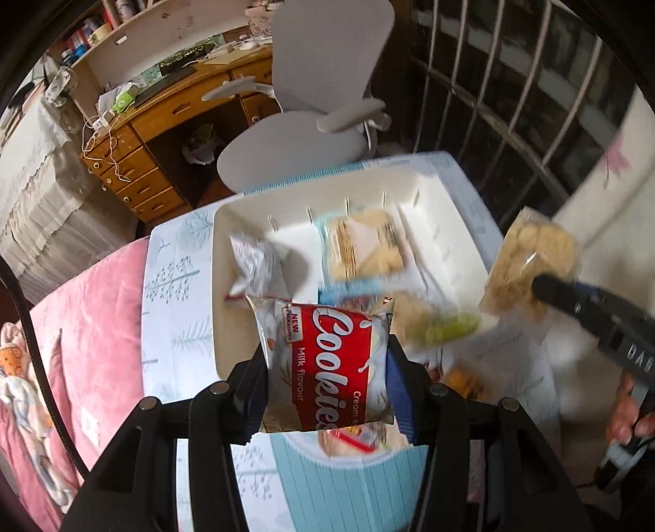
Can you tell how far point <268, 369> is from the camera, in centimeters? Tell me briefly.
I'd estimate 9.3 cm.

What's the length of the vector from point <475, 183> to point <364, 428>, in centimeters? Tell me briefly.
That's roughly 68.3 cm.

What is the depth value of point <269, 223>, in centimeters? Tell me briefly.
Looks like 36.6 cm.

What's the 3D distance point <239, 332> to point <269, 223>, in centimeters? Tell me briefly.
roughly 16.9 cm

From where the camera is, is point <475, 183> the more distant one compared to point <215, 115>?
No

